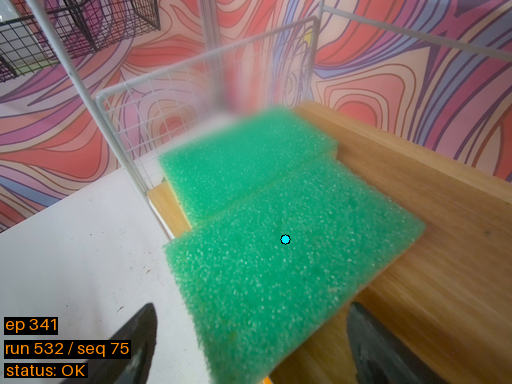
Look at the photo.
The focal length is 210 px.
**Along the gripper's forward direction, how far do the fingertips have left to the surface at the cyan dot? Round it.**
Approximately 1 inch.

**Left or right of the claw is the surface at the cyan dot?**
Right.

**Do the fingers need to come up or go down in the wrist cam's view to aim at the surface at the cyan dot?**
Up.

